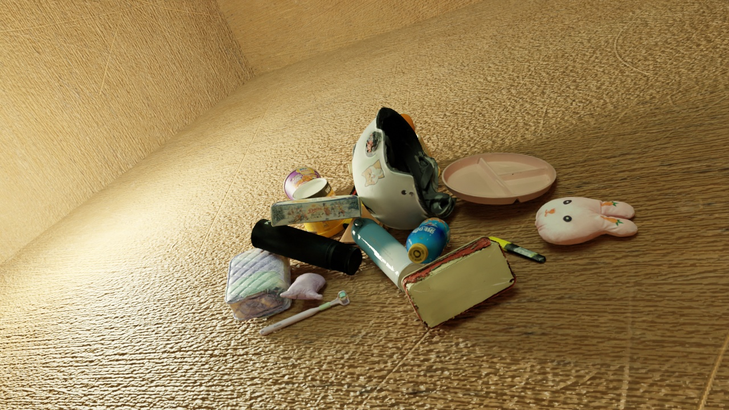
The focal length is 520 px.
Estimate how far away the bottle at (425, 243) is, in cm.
93.1
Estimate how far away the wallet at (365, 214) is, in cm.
118.6
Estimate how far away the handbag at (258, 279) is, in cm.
113.1
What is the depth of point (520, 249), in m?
0.917
